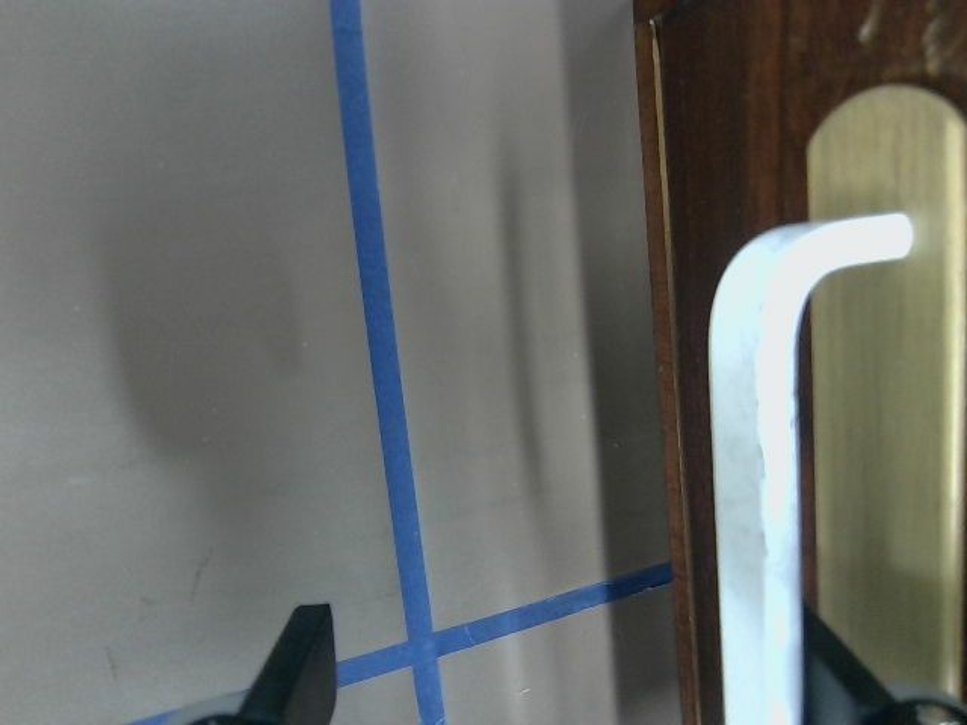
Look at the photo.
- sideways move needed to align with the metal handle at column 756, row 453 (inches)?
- right 1.4 in
